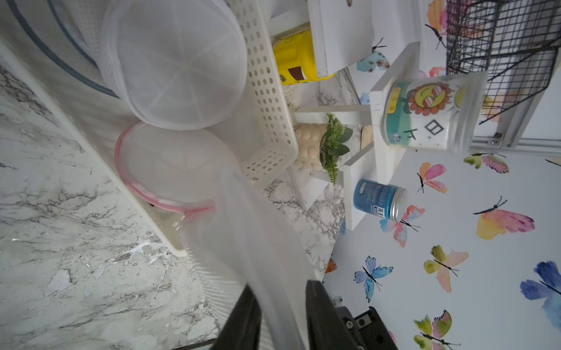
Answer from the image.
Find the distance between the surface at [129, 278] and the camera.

Maybe 28.7 cm.

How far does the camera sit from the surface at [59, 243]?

I'd estimate 23.0 cm.

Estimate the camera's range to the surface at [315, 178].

I'd say 55.1 cm.

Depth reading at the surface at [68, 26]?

Close to 19.7 cm.

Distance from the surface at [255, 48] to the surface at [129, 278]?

About 36.5 cm apart.

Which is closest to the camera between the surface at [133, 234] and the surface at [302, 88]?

That would be the surface at [133, 234].

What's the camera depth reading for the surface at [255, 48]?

It's roughly 28.7 cm from the lens.

